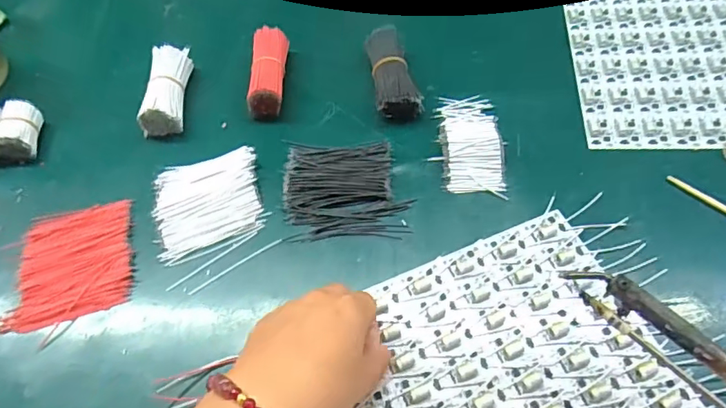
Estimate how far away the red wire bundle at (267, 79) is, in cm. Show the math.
Edge pixels: (273, 27), (262, 120)
True span ≈ 9.0 cm
Apparent span = √((273 - 262)² + (120 - 27)²) = 94 px
Focal length ≈ 530 px
Depth = focal length × true span / apparent span = 530 × 9.0 / 94 = 50.7 cm
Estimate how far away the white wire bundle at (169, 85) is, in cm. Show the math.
Edge pixels: (173, 45), (157, 137)
True span ≈ 8.9 cm
Apparent span = √((173 - 157)² + (137 - 45)²) = 93 px
Depth = focal length × true span / apparent span = 530 × 8.9 / 93 = 50.7 cm
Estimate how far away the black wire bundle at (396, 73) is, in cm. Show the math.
Edge pixels: (384, 25), (403, 122)
True span ≈ 9.1 cm
Apparent span = √((403 - 384)² + (122 - 25)²) = 99 px
Depth = focal length × true span / apparent span = 530 × 9.1 / 99 = 48.7 cm
